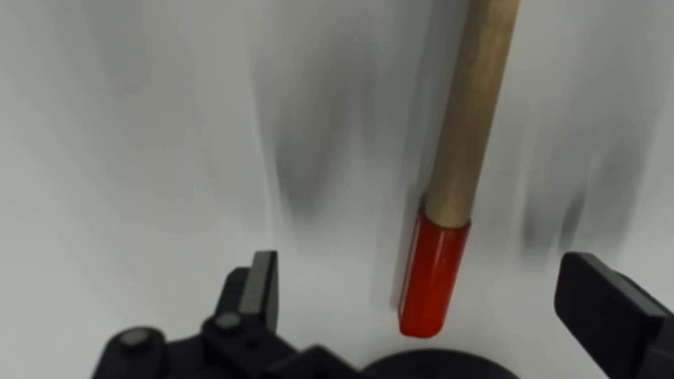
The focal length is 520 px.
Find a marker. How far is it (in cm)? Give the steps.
Pixel: (467, 117)
Endpoints: (439, 139), (485, 150)
Apparent size = √((485 − 439)² + (150 − 139)²) = 47 px
Actual size ≈ 1.3 cm
Depth = focal length × actual size / apparent size = 520 × 1.3 / 47 = 14.4 cm
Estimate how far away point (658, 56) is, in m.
0.140
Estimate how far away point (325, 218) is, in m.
0.181
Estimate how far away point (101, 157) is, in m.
0.181
